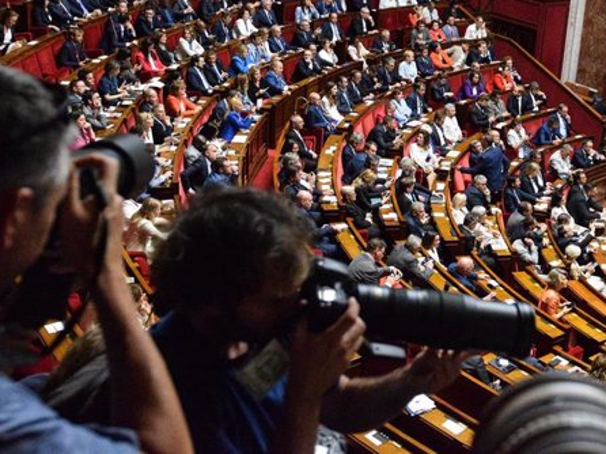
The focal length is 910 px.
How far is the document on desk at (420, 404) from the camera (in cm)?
610.2
